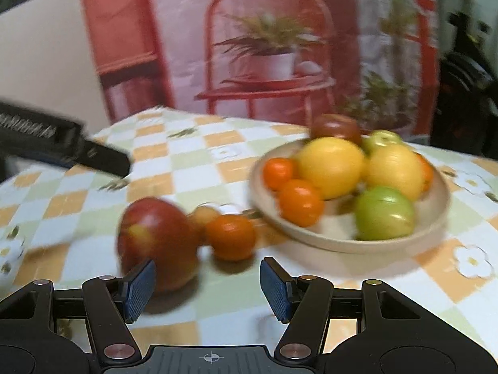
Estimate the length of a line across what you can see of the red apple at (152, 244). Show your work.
Real size ≈ 5.5 cm
Edges: (117, 244), (198, 244)
Size in the image = 198 - 117 = 81 px
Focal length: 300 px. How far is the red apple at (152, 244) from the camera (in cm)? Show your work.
Distance = focal length * real size / size in the image = 300 * 5.5 / 81 = 20.4 cm
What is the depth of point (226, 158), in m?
0.384
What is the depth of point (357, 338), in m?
0.057
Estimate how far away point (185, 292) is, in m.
0.205
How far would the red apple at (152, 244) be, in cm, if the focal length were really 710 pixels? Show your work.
Distance = focal length * real size / size in the image = 710 * 5.5 / 81 = 48.2 cm
